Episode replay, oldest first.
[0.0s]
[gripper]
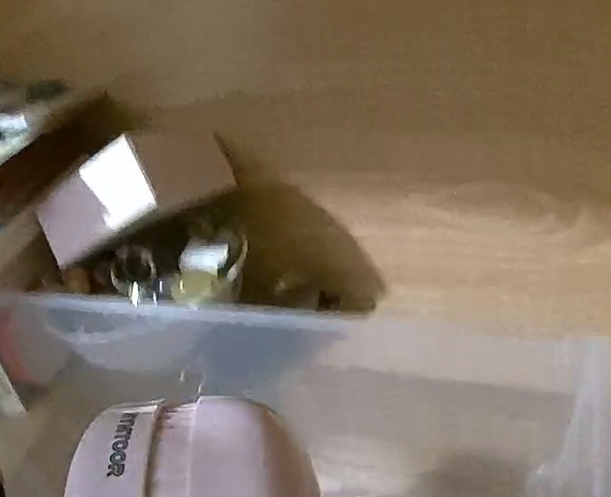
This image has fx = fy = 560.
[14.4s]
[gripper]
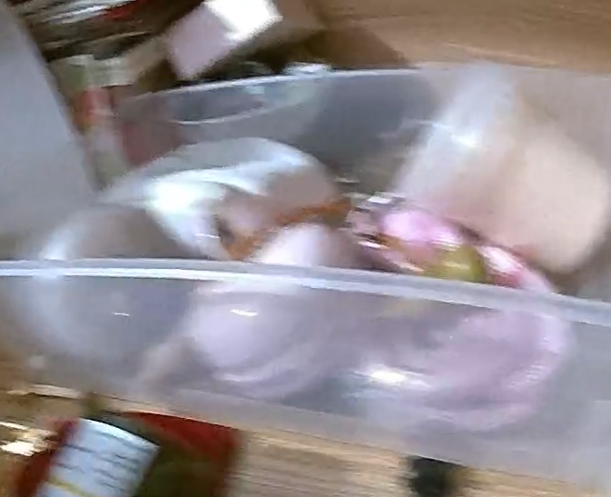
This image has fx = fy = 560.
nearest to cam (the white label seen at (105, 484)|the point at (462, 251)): white label seen at (105, 484)
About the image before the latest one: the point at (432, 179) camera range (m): 0.27
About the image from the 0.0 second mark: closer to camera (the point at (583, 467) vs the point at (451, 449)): point at (583, 467)
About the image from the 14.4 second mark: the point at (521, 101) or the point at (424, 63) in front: point at (521, 101)
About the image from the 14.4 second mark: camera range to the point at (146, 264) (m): 0.15
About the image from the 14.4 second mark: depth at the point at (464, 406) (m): 0.15
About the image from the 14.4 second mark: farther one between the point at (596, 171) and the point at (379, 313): point at (596, 171)
